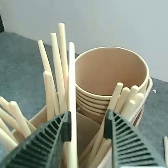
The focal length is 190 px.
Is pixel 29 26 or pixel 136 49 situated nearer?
pixel 136 49

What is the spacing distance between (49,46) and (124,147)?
0.54 m

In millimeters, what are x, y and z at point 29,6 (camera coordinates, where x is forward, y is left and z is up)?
(563, 165, 235)

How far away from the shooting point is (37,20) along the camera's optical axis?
57.9 centimetres

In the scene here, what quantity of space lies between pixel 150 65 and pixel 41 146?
407mm

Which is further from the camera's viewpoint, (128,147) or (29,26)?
(29,26)

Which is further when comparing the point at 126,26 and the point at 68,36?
the point at 68,36

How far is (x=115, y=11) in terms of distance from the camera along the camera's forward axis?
42.2cm

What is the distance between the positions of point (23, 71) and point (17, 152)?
42.6 centimetres

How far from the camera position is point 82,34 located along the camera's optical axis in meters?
0.51

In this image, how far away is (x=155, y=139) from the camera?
0.32 metres

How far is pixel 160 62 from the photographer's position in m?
0.43

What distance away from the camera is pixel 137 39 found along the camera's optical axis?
43.0cm

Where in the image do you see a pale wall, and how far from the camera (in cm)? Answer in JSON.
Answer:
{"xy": [115, 9], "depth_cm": 42.0}

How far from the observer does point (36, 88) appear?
43.4 centimetres

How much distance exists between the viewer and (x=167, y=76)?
1.435ft

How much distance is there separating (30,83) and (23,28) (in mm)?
276

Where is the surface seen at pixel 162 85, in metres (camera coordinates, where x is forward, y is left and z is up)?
(0.434, -0.184, -0.004)
